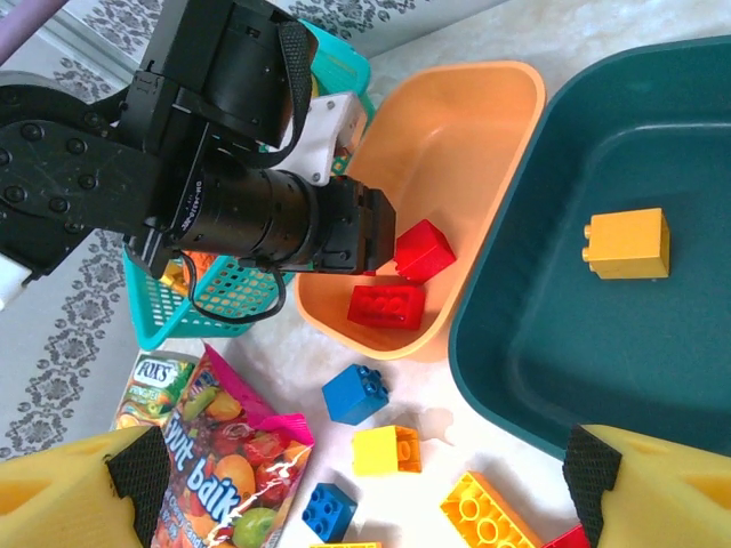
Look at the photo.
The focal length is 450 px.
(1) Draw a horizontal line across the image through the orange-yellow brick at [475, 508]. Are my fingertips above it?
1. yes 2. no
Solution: 1. yes
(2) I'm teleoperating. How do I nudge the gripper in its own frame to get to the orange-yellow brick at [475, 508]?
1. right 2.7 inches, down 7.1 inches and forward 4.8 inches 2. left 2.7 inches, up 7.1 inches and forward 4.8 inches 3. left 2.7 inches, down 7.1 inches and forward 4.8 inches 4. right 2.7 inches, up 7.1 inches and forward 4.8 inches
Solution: 1. right 2.7 inches, down 7.1 inches and forward 4.8 inches
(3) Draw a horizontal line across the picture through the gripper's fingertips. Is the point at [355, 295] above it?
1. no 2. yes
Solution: 2. yes
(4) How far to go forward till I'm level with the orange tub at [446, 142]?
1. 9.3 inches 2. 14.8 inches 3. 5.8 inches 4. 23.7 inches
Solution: 2. 14.8 inches
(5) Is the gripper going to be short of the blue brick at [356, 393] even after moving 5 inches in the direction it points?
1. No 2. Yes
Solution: 2. Yes
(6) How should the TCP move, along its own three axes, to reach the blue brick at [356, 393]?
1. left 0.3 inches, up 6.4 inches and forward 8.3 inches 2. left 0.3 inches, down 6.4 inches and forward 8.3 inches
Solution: 2. left 0.3 inches, down 6.4 inches and forward 8.3 inches
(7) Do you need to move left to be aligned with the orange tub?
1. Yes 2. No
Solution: 2. No
